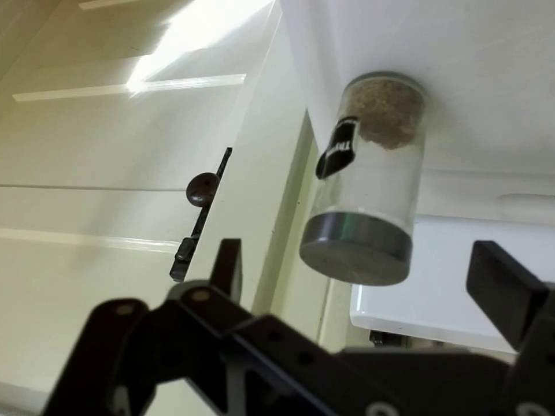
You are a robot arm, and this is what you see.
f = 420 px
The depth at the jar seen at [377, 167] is 177 mm.
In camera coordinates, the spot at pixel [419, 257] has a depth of 329 mm.
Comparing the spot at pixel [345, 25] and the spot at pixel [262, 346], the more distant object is the spot at pixel [345, 25].
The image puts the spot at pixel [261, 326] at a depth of 94 mm.
